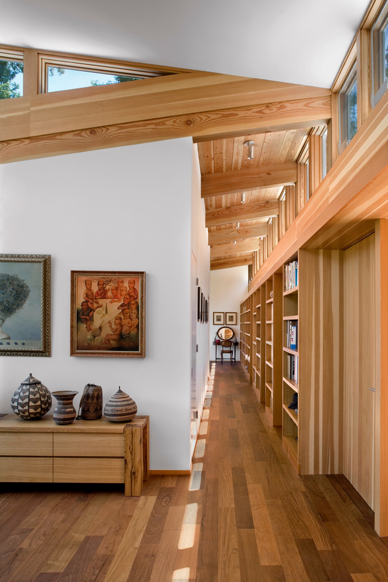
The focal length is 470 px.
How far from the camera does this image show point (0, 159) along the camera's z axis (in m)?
4.45

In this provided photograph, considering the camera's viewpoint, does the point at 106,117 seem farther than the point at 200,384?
No

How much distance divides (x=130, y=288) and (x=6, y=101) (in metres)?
2.11

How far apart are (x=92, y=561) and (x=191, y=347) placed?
7.06 ft

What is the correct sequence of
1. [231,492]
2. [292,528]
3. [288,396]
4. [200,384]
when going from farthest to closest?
[200,384]
[288,396]
[231,492]
[292,528]

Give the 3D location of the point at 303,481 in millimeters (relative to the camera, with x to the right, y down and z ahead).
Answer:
(971, 1690, 4137)

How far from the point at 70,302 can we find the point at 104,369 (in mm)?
703

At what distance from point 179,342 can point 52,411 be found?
137cm

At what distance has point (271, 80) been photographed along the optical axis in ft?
14.4

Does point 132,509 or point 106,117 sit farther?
point 106,117

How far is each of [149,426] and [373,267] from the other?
239cm

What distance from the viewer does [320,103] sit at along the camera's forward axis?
4488 mm

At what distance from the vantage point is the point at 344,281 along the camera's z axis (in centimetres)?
437

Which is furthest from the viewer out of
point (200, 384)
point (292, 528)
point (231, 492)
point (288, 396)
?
point (200, 384)

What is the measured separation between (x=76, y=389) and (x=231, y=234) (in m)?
7.43

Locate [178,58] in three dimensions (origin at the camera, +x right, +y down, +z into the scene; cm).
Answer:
(-14, -205, 411)

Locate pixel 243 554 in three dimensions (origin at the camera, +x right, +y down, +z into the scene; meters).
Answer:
(0.30, 1.60, 2.84)

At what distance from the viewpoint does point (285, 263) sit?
18.1 feet

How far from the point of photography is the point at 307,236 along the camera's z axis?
3959 mm

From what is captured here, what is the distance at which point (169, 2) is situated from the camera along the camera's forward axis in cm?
330

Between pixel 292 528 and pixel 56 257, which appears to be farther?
pixel 56 257

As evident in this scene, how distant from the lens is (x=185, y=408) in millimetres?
4312

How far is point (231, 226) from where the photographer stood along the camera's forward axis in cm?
1094
